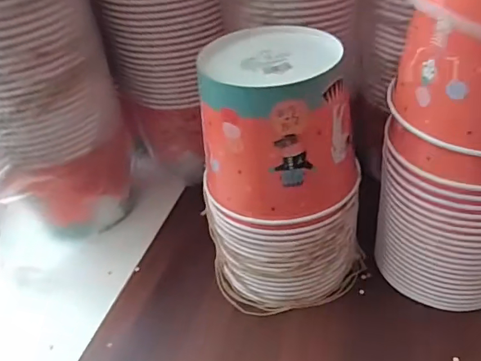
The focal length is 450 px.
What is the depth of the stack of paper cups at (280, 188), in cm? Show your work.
Opposite edges: (273, 25), (287, 311)
Physical span ≈ 30.4 cm
Span in the image = sqrt((287 - 273)^2 + (311 - 25)^2) = 286 px
Depth = focal length * physical span / span in the image = 450 * 30.4 / 286 = 47.8 cm
